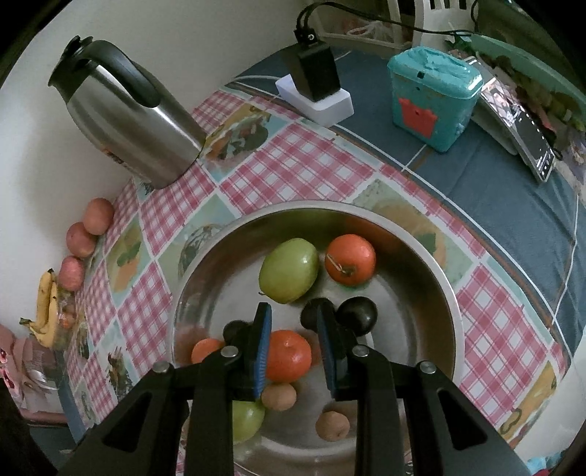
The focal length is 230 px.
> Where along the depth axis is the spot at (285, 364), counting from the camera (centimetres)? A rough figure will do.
14 centimeters
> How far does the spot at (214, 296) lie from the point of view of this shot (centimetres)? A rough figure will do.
20 centimeters
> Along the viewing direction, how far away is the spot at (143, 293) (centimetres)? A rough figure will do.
25 centimeters
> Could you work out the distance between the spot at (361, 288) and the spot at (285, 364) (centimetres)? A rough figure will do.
8 centimeters
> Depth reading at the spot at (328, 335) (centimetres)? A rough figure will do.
9 centimeters
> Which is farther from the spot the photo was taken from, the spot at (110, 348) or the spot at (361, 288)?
The spot at (110, 348)
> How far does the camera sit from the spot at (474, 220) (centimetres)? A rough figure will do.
15 centimeters
